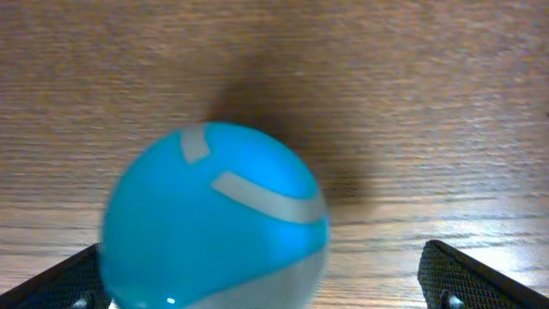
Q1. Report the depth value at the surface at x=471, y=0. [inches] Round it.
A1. Approximately 4 inches.

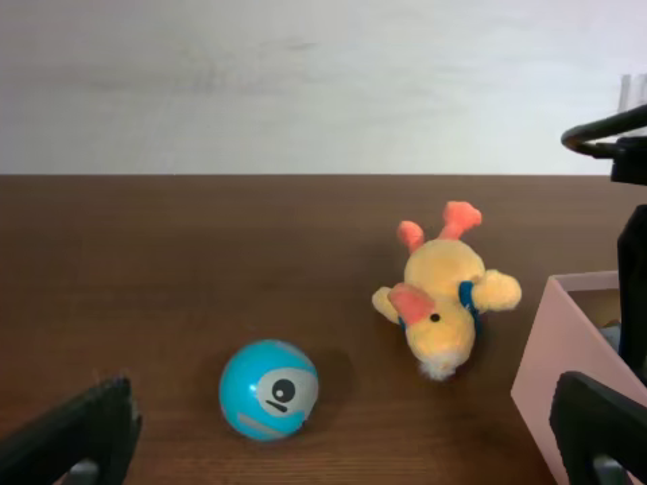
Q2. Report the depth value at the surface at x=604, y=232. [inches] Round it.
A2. Approximately 19 inches.

